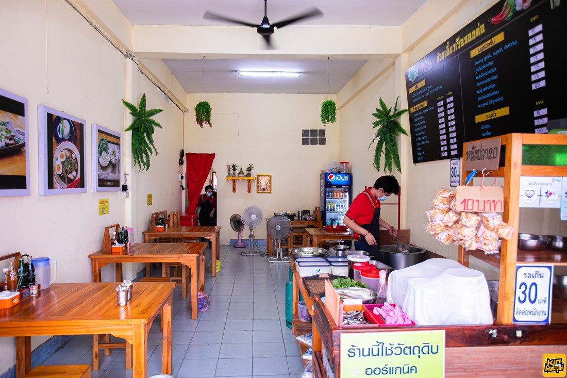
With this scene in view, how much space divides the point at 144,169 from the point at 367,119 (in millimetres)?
4390

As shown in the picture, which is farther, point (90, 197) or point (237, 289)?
point (237, 289)

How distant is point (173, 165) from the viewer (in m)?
8.45

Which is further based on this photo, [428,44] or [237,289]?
[237,289]

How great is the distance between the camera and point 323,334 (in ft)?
6.70

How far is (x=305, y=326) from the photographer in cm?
378

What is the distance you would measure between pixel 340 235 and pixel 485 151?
15.9 feet

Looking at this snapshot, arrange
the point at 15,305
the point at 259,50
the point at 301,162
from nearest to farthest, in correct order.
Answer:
the point at 15,305 < the point at 259,50 < the point at 301,162

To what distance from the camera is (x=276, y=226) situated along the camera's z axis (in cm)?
779

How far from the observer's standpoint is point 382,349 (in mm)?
1729

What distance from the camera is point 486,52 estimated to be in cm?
329

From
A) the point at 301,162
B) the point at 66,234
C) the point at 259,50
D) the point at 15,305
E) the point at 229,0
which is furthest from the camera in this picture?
the point at 301,162

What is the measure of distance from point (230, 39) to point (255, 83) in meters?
3.30

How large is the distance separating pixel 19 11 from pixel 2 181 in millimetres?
1427

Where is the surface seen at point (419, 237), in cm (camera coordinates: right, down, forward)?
(189, 68, 486)

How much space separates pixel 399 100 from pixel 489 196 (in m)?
3.81

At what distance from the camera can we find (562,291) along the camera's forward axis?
7.03 feet

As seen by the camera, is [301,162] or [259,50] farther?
[301,162]

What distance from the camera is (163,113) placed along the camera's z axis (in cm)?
732

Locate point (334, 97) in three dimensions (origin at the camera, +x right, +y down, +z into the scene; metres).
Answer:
(1.43, -2.55, 9.77)

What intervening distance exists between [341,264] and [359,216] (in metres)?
1.46

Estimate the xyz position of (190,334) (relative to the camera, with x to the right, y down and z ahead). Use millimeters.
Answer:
(-1081, 1695, 4066)

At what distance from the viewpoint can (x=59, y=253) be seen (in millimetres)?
3557
